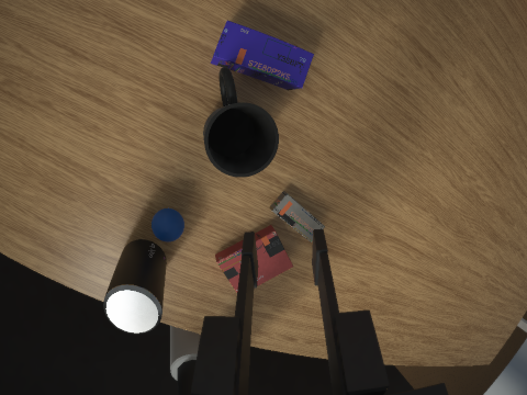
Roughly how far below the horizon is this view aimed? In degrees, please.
69

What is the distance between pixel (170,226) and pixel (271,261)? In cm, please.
15.1

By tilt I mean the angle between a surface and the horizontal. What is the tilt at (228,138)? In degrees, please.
0

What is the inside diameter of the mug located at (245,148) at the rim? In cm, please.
6.6

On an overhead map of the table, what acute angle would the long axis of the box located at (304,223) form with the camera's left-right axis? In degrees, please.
42

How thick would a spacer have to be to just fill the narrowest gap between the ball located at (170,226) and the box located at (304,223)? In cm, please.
11.7

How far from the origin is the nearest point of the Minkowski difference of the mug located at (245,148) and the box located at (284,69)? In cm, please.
0.7

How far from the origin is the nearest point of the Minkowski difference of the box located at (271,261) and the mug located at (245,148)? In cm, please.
10.7

